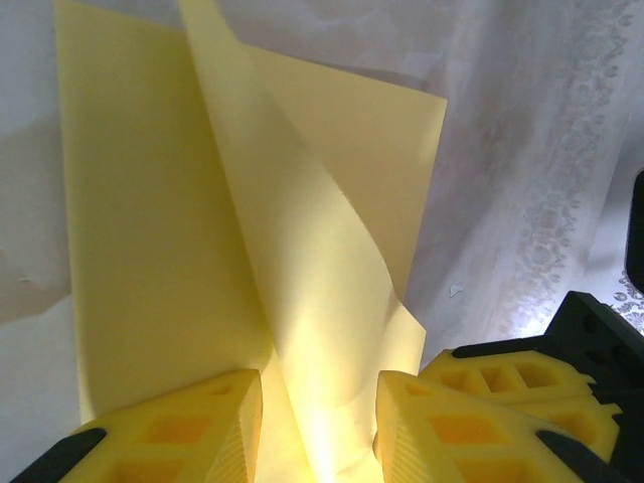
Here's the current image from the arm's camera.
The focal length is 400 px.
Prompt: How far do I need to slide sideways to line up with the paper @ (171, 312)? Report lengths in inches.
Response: Just about 1.1 inches left.

